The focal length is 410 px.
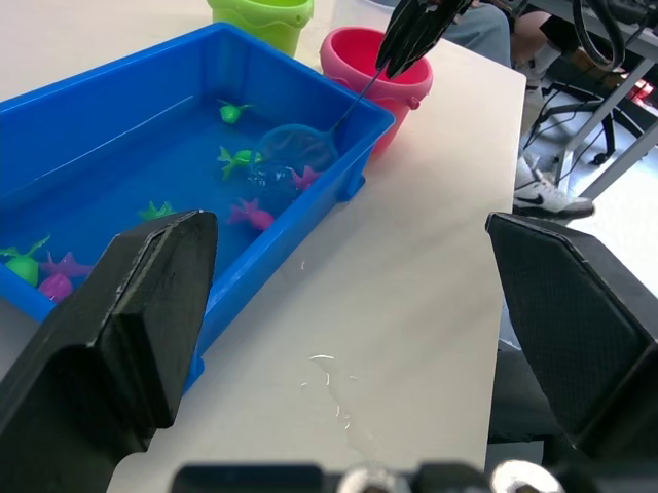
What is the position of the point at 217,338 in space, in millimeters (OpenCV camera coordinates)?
(-67, 56, 238)

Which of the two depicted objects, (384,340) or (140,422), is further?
(384,340)

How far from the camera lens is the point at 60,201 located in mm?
261

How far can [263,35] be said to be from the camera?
35.6 cm

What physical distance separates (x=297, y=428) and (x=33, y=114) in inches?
9.27

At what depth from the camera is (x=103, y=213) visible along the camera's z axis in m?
0.265

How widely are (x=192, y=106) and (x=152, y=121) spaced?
4.6cm

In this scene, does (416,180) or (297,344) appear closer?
(297,344)

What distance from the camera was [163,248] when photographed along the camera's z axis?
0.067 meters

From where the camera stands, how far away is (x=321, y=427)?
218 millimetres

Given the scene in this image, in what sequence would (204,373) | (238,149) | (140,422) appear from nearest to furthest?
(140,422) → (204,373) → (238,149)

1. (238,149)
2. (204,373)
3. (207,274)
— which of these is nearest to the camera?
(207,274)

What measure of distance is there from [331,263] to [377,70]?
0.158 metres

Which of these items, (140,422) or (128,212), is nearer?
(140,422)

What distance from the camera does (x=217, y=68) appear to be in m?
0.351

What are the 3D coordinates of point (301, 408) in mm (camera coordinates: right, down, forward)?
(-16, 91, 223)

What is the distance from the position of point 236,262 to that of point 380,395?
11.9 cm

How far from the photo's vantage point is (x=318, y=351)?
0.821ft

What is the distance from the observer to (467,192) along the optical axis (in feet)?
1.359

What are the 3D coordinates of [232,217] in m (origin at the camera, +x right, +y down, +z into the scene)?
(-0.070, -0.019, 0.290)

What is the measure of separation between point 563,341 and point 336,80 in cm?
29.8

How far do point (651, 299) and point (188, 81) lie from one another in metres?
0.354

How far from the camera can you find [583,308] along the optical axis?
0.064 metres
